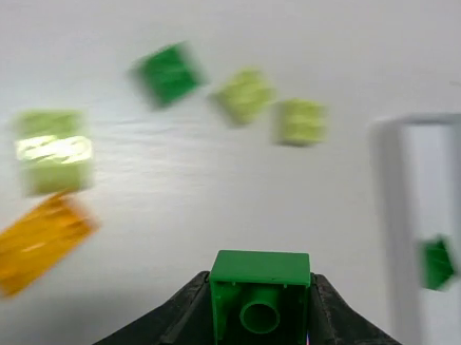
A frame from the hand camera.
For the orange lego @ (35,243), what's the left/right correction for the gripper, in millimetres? Around 133 millimetres to the left.
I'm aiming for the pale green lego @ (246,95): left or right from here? Left!
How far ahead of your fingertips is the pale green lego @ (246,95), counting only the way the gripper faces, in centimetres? About 18.7 centimetres.
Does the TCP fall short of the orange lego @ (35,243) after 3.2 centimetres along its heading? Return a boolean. True
